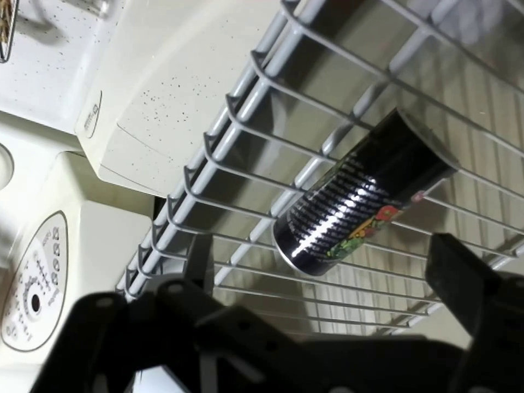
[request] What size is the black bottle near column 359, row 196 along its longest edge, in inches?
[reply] 3.7 in
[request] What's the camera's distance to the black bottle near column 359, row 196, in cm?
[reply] 18.5 cm
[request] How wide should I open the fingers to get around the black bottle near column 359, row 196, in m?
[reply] 0.036 m
